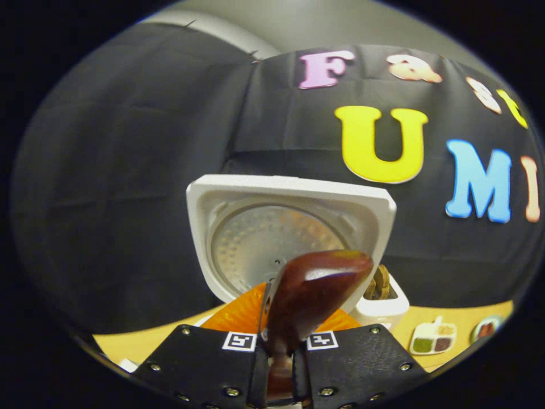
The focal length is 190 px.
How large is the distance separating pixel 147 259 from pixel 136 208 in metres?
0.265

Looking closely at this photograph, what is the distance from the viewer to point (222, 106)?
0.701m

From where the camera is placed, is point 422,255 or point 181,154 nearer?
point 422,255

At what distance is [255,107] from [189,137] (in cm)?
32.4

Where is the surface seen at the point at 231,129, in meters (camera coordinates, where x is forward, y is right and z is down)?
(0.740, -0.185, -0.376)

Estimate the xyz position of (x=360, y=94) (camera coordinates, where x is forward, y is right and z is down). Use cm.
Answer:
(50.7, 32.3, -47.4)

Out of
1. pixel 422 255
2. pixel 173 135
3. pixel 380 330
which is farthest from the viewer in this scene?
pixel 173 135

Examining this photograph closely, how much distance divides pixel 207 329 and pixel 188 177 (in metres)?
0.786

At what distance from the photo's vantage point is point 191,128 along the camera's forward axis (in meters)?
0.689

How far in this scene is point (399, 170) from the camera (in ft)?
1.546

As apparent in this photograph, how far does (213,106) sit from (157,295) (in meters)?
1.068

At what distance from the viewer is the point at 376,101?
18.94 inches

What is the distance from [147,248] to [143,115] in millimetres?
644

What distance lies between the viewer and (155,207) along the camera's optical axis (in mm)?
665

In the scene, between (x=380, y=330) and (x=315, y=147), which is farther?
(x=315, y=147)

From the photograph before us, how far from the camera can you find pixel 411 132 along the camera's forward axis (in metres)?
0.429

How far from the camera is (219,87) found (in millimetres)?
670

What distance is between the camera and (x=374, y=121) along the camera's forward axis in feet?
1.621

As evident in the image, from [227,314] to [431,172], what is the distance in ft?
2.161

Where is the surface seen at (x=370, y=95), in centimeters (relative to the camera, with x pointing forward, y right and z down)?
(48.8, 35.5, -46.4)

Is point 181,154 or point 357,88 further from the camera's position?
point 181,154

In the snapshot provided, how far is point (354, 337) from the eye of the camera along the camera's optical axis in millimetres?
59

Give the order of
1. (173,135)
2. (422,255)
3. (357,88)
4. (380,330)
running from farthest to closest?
1. (173,135)
2. (357,88)
3. (422,255)
4. (380,330)
